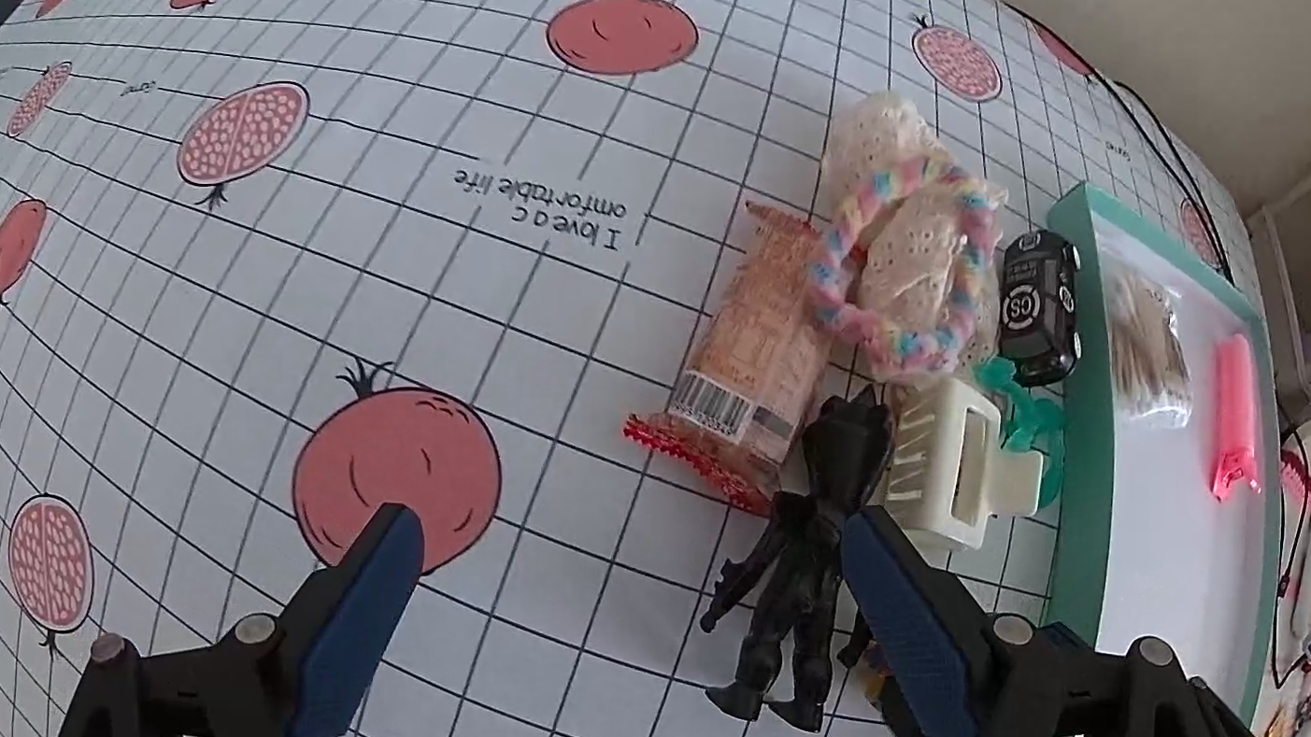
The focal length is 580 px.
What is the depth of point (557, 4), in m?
0.24
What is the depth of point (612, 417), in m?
0.18
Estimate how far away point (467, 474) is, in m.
0.17
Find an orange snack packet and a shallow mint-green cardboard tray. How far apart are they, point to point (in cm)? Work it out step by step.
Orange snack packet: pixel (736, 411), depth ≈ 15.7 cm
Shallow mint-green cardboard tray: pixel (1079, 575), depth ≈ 15.8 cm
Difference in the image plane ≈ 16.0 cm
Depth difference = 15.8 - 15.7 = 0.1 cm
Distance = √(difference in the image plane² + depth difference²) = √(16.0² + 0.1²) = 16.0 cm
